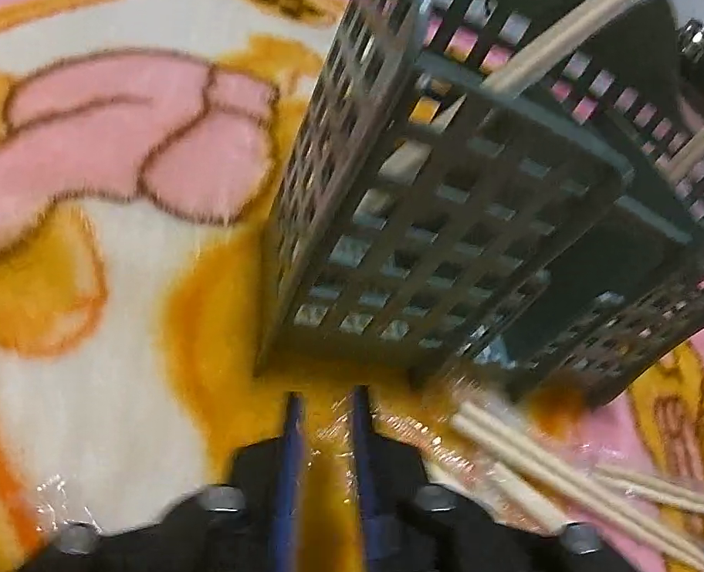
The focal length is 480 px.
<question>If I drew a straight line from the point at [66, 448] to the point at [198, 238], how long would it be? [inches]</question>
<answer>3.6 inches</answer>
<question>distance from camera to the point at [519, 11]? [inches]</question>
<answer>5.2 inches</answer>
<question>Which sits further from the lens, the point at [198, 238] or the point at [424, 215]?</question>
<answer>the point at [198, 238]</answer>
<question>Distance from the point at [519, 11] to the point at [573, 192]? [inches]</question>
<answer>2.9 inches</answer>
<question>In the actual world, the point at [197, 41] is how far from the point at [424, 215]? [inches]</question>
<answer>9.2 inches</answer>
